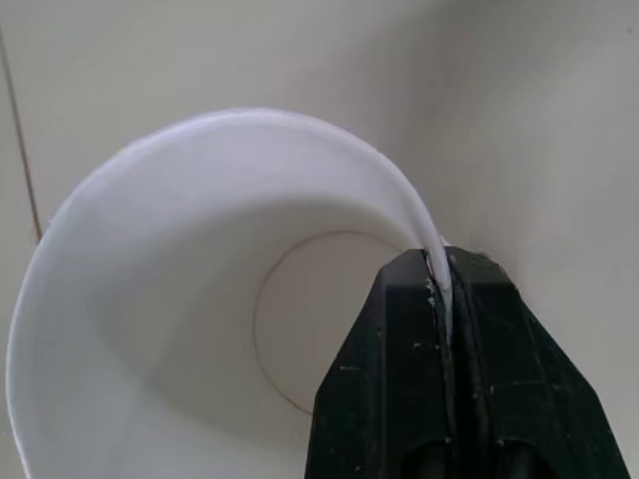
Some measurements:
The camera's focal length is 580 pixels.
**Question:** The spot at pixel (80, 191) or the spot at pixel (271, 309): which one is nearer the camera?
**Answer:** The spot at pixel (80, 191)

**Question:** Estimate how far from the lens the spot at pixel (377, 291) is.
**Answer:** About 75 millimetres

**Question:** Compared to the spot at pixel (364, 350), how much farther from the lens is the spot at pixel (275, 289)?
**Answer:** About 93 millimetres

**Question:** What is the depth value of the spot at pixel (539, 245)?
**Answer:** About 258 millimetres

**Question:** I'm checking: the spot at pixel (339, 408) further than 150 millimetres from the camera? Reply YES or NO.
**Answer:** NO

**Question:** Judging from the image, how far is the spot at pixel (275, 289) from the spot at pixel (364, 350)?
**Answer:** About 94 millimetres

